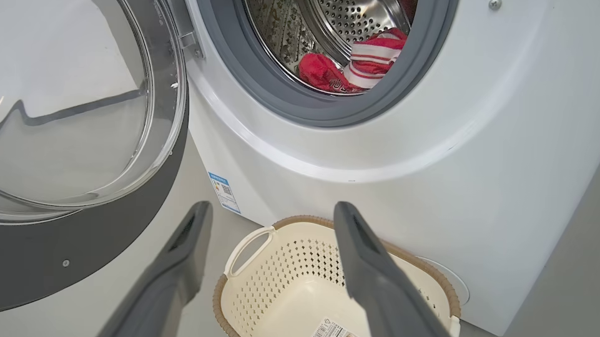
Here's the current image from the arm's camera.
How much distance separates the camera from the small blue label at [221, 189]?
715 mm.
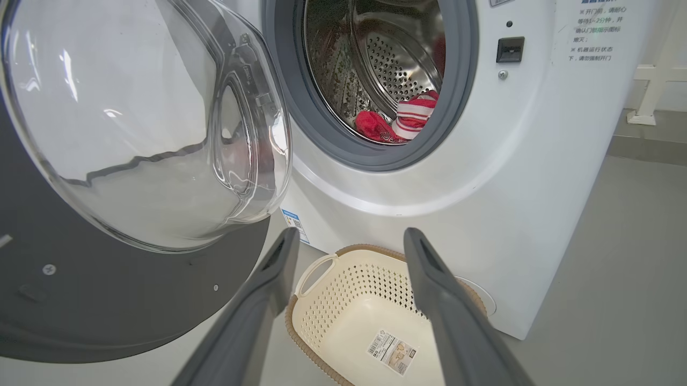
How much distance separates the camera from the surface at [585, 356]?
436 mm.
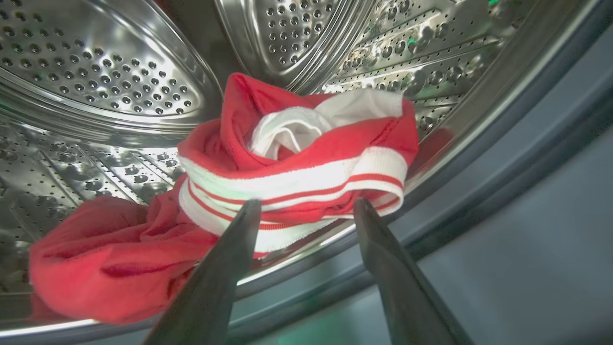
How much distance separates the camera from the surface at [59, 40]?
215 mm.
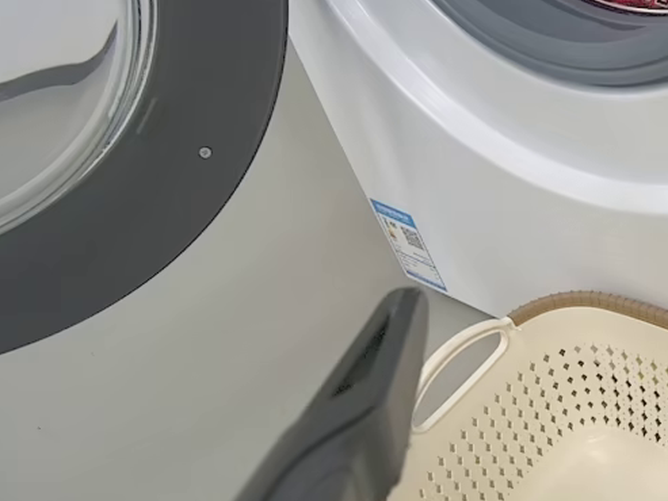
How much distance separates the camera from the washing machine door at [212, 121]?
528 mm.
